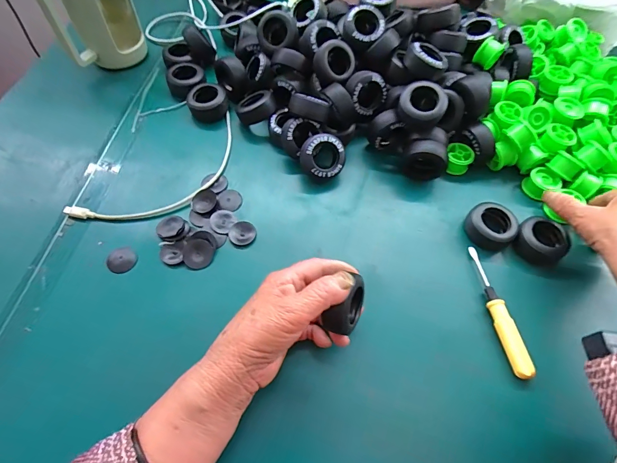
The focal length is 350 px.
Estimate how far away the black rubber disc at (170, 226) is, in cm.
35.5
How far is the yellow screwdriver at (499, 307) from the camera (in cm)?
32.8
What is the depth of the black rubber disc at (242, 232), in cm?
36.1
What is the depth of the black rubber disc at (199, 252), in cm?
34.4
